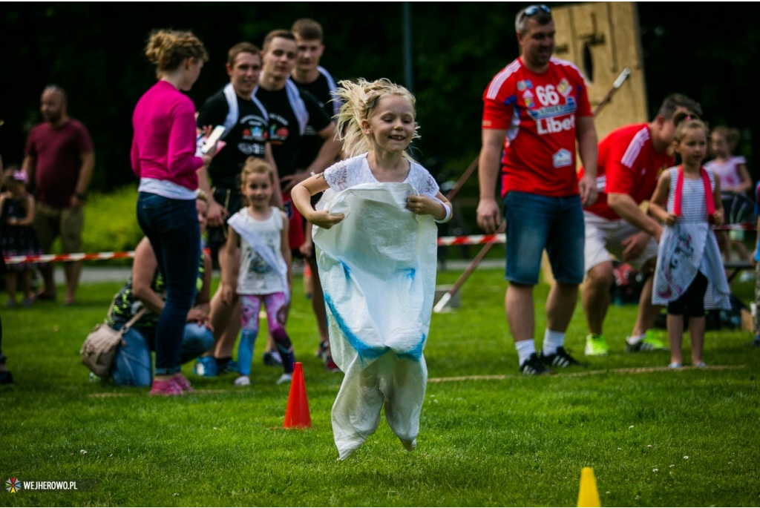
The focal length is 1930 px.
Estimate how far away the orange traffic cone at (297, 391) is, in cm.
1087.5
